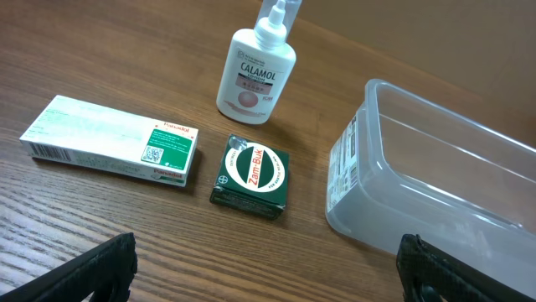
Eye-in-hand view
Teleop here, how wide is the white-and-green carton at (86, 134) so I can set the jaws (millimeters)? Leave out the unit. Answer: 51
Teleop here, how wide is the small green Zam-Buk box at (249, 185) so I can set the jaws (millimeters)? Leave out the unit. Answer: 60
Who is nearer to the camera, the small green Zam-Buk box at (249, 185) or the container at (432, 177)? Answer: small green Zam-Buk box
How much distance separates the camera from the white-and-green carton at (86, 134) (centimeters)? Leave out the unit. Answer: 20.8
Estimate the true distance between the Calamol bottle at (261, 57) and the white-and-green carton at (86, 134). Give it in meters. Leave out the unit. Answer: 0.156
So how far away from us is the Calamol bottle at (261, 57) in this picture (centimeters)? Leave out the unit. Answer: 24.3
